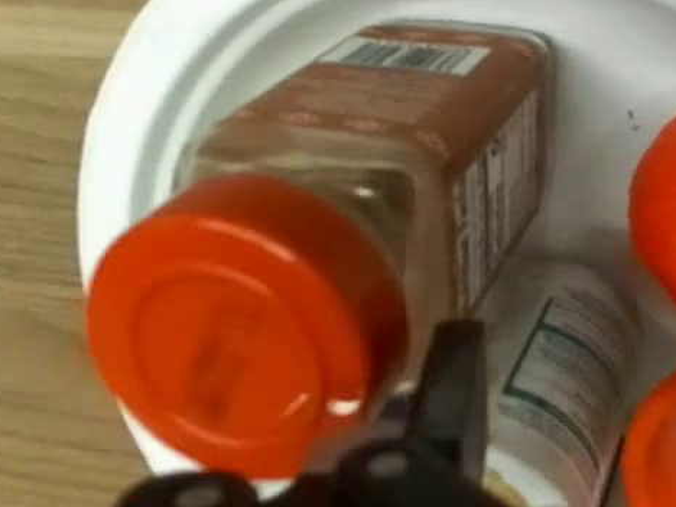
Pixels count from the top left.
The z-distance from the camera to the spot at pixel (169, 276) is 15.0 centimeters.
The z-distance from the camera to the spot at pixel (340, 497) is 11.5 centimeters.
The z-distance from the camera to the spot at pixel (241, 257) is 14.4 centimeters.
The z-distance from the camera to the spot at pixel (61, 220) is 30.4 centimeters.
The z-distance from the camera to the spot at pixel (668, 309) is 23.7 centimeters.
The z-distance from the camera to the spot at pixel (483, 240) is 18.9 centimeters.
